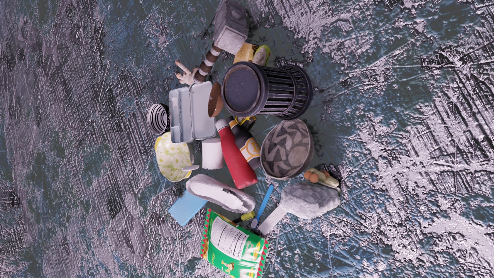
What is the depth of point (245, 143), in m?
1.081
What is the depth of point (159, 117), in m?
1.331
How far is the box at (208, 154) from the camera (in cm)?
120.5
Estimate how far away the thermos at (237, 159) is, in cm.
115.4
